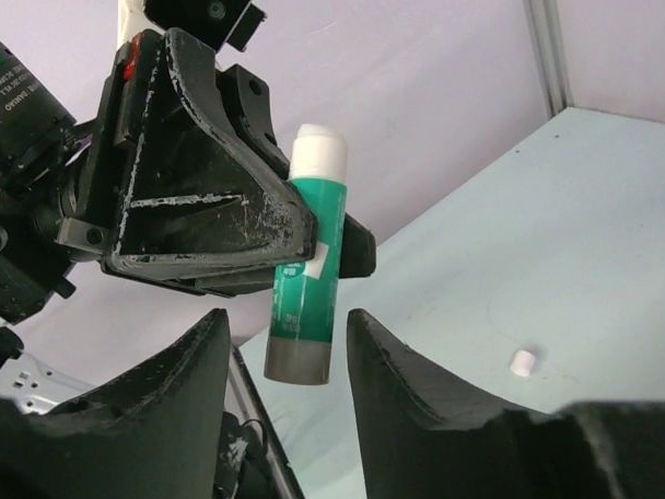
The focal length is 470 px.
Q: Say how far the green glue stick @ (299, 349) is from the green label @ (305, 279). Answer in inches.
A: 0.8in.
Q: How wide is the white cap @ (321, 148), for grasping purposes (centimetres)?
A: 1.7cm.
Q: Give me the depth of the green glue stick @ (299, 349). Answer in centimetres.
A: 13.3cm.
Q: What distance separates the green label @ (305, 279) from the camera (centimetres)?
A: 13.4cm.
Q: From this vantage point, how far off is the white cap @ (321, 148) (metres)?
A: 0.140m.
